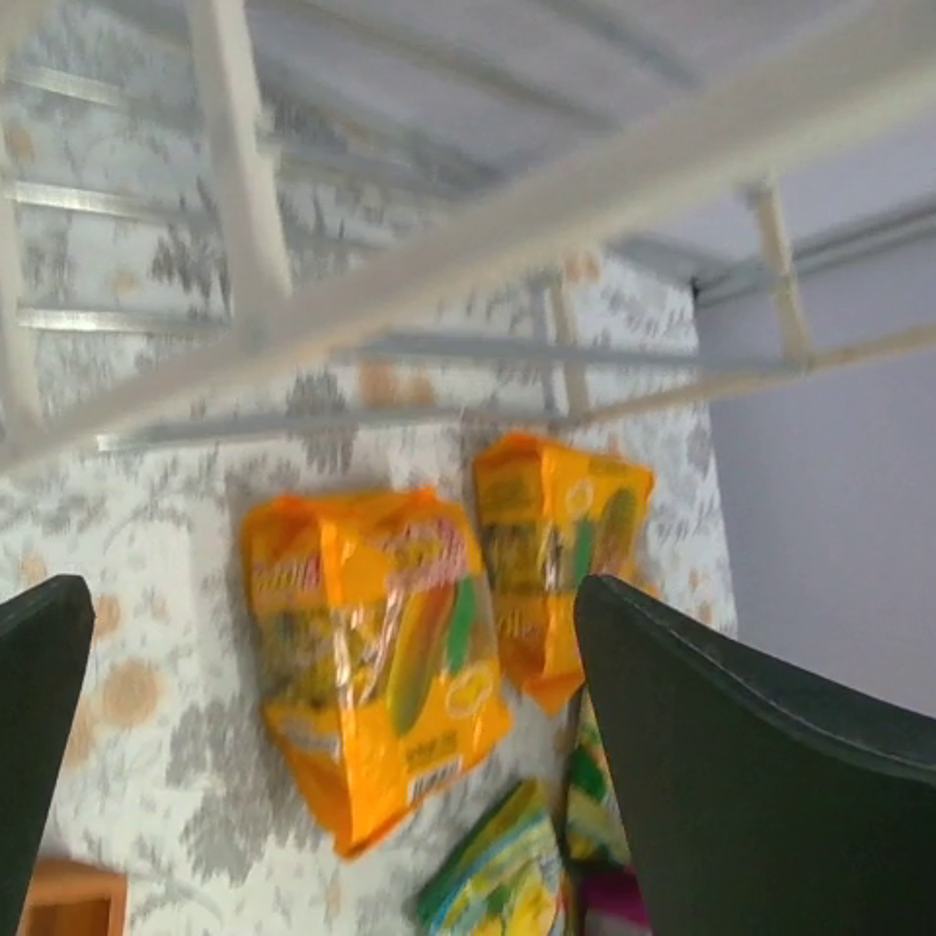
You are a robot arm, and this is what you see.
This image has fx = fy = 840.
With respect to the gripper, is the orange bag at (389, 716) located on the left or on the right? right
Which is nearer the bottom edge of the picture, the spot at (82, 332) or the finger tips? the finger tips
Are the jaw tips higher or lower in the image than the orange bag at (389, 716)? higher
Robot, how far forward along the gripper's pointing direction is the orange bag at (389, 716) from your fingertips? 9 cm
